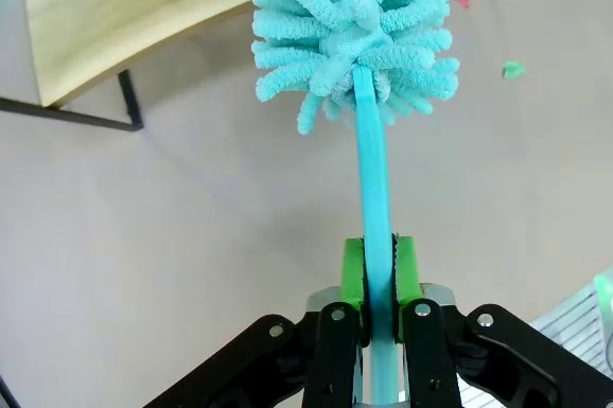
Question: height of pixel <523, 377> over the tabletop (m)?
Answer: Its height is 0.132 metres.

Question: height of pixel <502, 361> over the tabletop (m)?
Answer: It's 0.126 metres up.

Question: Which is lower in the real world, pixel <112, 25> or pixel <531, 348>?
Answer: Pixel <112, 25> is lower.

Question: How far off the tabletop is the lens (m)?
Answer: It's 0.203 metres up.

